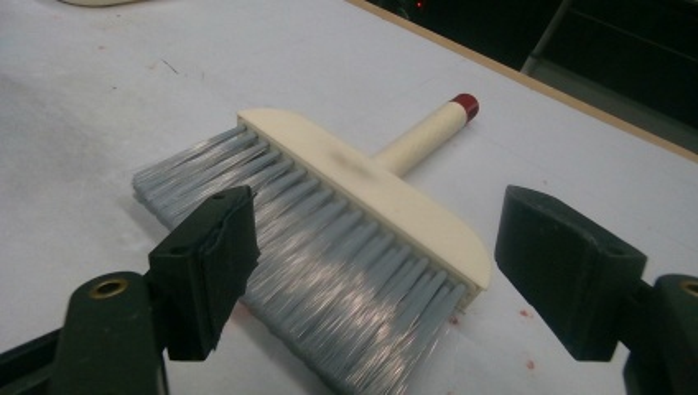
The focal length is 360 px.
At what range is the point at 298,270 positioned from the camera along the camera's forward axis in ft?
0.490

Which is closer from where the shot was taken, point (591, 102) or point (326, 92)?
point (326, 92)

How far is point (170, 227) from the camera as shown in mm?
155

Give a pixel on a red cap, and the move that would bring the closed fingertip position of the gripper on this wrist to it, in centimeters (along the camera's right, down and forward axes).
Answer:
(465, 102), offset (8.1, -8.0, 16.4)

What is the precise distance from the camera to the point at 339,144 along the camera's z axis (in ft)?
0.661

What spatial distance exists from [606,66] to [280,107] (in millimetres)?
1510

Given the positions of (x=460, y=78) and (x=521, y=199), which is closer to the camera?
(x=521, y=199)

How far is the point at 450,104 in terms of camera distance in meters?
0.270

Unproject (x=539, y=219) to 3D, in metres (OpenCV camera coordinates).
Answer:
(0.044, 0.005, 0.083)

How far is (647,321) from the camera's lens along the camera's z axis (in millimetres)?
63

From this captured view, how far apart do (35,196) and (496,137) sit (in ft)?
0.990

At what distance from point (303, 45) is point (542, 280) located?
32.3 centimetres

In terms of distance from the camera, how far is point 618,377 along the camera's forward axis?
0.166m

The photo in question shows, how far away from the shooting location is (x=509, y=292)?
0.185m

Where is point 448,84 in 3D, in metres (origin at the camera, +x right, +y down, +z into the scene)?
(0.098, -0.110, 0.349)

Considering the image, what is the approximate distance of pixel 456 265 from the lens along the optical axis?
0.519ft

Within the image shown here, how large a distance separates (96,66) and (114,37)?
50mm

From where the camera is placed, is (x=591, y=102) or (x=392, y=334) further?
(x=591, y=102)
